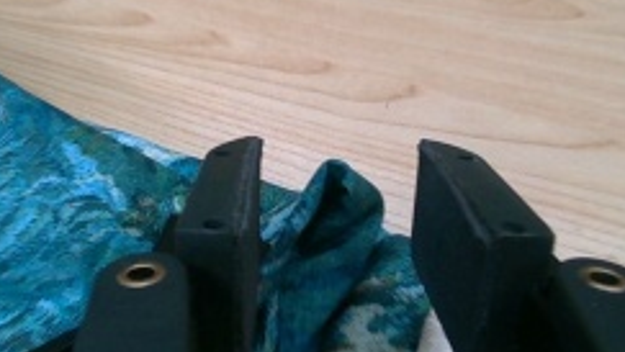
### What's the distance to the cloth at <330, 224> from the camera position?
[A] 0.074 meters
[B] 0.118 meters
[B]

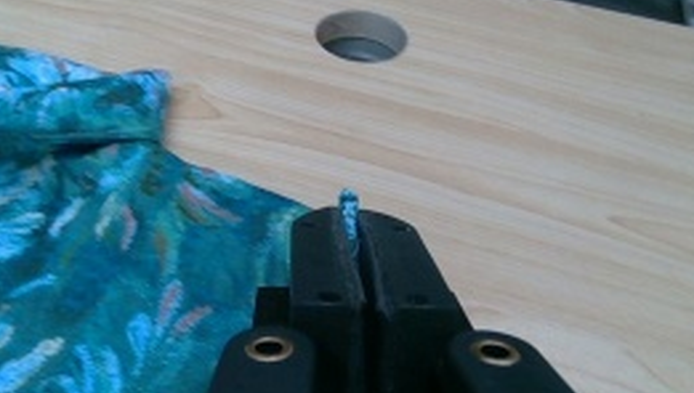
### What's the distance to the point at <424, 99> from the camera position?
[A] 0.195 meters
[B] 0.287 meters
[B]

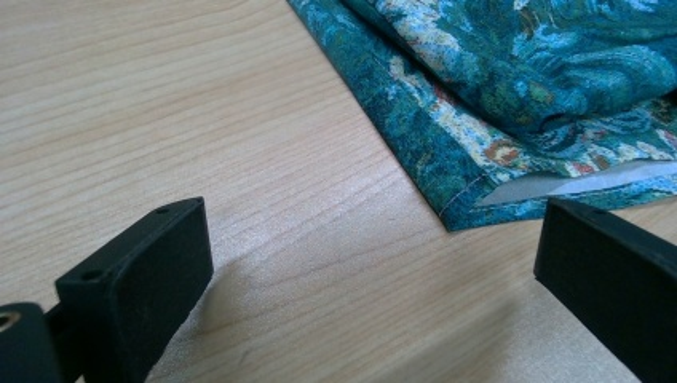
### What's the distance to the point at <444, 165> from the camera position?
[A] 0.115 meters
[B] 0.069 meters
[A]

